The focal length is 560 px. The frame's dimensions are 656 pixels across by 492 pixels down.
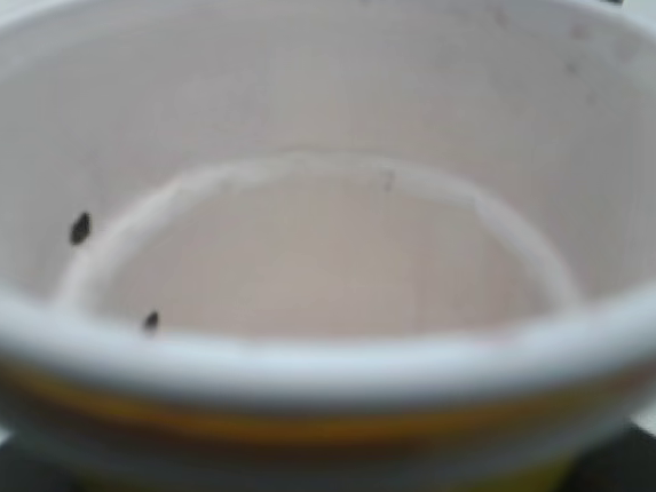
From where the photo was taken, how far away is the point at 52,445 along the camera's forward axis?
0.234ft

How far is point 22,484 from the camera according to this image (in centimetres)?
6.2

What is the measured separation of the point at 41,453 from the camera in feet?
0.233

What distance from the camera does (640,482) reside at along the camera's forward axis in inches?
2.42

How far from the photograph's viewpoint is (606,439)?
0.073 metres
